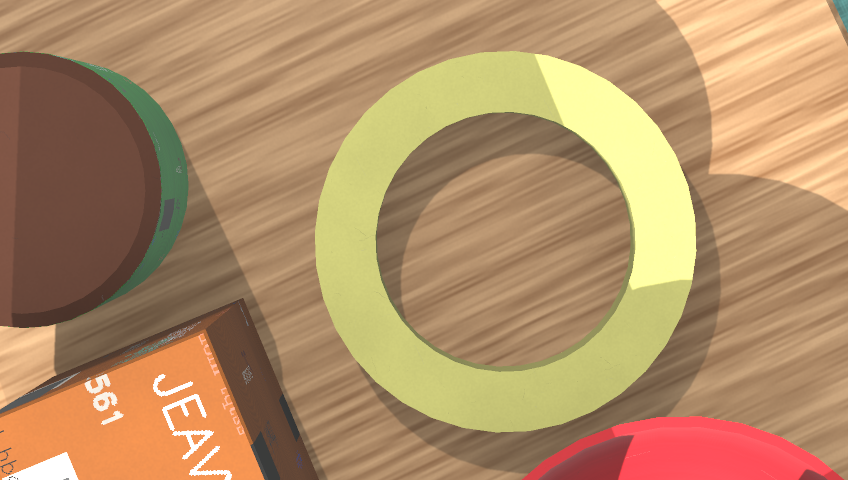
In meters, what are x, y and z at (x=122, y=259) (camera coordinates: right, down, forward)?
(-0.080, 0.005, 0.905)

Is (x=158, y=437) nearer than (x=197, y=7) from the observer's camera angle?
Yes

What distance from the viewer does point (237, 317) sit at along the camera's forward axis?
3.149 feet

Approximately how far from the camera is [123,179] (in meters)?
0.904

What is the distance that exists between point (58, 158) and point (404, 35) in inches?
5.81

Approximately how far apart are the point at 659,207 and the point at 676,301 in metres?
0.028

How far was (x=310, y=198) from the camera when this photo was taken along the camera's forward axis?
1014mm

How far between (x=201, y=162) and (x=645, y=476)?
16.2 centimetres

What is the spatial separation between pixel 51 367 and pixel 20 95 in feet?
0.446

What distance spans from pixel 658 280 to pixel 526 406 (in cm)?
5.3

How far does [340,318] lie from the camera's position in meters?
0.991

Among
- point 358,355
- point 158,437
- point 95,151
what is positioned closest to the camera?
point 158,437

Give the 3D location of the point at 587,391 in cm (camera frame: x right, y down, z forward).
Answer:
(4.8, 4.4, 99.2)

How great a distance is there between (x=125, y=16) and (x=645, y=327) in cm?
18.1

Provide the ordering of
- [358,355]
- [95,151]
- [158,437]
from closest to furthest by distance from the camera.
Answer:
1. [158,437]
2. [95,151]
3. [358,355]

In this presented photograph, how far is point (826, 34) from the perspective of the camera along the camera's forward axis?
1.013m

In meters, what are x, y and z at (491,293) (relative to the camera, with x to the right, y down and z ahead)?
(0.020, 0.016, 1.015)

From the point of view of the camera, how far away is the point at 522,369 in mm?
997

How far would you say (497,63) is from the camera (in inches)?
38.94

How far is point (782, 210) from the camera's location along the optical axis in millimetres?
1014

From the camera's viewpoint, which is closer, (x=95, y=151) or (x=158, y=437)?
(x=158, y=437)

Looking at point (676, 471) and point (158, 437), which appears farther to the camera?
point (676, 471)

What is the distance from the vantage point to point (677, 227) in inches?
38.99
